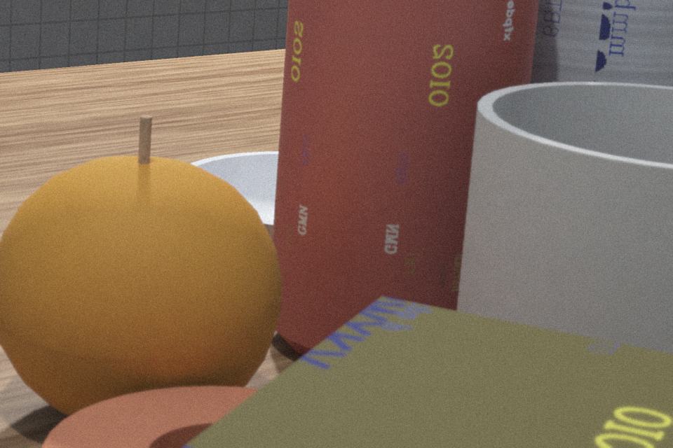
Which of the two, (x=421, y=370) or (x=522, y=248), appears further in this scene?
(x=522, y=248)

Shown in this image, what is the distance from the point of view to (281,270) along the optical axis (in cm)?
42.4

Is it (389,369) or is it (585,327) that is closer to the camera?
(389,369)

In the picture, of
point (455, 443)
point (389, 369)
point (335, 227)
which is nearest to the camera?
point (455, 443)

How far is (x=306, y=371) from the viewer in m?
0.247

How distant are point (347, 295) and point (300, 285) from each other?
1.4 centimetres

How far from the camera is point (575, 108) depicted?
1.274 feet

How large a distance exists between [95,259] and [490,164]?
0.267ft

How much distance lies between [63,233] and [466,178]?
10.1 centimetres

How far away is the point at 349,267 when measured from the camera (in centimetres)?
40.8

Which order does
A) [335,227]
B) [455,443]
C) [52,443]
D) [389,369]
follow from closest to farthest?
[455,443] → [389,369] → [52,443] → [335,227]

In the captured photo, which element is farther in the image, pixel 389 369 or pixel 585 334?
pixel 585 334

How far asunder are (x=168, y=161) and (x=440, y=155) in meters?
0.065

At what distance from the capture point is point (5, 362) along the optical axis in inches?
16.16

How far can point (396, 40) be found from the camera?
1.285ft

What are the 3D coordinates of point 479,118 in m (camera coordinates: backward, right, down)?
(-0.351, 0.029, -0.021)

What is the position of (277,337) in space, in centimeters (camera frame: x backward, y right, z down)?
(-44.2, -1.5, 2.9)

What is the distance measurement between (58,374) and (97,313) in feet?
0.057

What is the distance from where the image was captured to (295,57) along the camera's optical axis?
0.410 meters

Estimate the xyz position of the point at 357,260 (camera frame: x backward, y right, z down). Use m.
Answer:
(-0.407, 0.005, 0.008)

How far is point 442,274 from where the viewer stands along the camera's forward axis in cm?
40.9

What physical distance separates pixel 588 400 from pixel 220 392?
123 mm

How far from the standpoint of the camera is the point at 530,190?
1.088 ft
